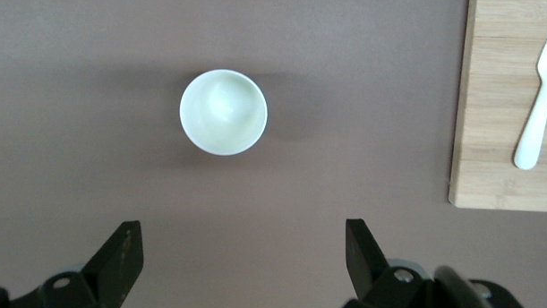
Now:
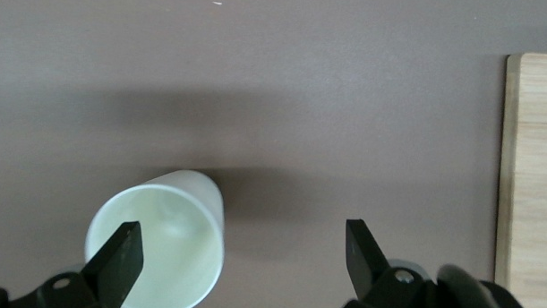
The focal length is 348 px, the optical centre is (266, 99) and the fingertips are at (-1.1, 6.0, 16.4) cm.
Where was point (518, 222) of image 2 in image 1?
[470, 108]
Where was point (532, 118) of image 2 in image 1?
[484, 33]
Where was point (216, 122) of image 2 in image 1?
[253, 40]
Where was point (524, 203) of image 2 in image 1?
[475, 95]
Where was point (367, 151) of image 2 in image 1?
[364, 61]
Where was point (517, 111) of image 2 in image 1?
[474, 28]
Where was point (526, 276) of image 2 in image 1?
[473, 146]
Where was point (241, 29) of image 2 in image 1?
out of view
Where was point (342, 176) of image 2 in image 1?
[345, 80]
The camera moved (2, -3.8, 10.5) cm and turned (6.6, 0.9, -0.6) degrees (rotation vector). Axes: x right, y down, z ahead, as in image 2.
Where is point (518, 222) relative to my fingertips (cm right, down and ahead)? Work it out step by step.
Match in image 1: (470, 108)
Lens distortion: small
Corrected for the turn = (470, 108) rotated by (-6.6, -0.9, 0.6) degrees = (464, 150)
Shift in y = 150 − 222 = -72 px
Pixels from centre = 150 − 99 = 51 px
Depth = (focal length × move down − pixels from centre × move ahead) ÷ shift = (348 × (-3.8) − 51 × 10.5) ÷ (-72) = (-1322.4 − 535.5) ÷ (-72) = -1857.9 ÷ (-72) = 25.8 cm
Right of the camera ≈ 19.0 cm
Down from the camera ≈ 9.3 cm
From the fingertips = (right, down, depth) − fingertips = (19.0, 9.3, 25.8) − (-1.1, 6.0, 16.4) = (20.1, 3.3, 9.4) cm
Between the fingers? no
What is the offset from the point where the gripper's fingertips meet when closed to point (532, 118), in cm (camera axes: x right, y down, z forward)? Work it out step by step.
Match in image 1: (484, 33)
Lens distortion: small
Corrected for the turn = (484, 33) rotated by (-6.6, -0.9, 0.6) degrees = (474, 76)
Shift in x = 474 − 532 = -58 px
Pixels from centre = 474 − 266 = 208 px
Depth = (focal length × move right − pixels from centre × move ahead) ÷ shift = (348 × 2 − 208 × 10.5) ÷ (-58) = (696 − 2184) ÷ (-58) = -1488 ÷ (-58) = 25.7 cm
Right of the camera ≈ 20.0 cm
Down from the camera ≈ 1.5 cm
From the fingertips = (right, down, depth) − fingertips = (20.0, 1.5, 25.7) − (-1.1, 6.0, 16.4) = (21.1, -4.5, 9.3) cm
Between the fingers? no
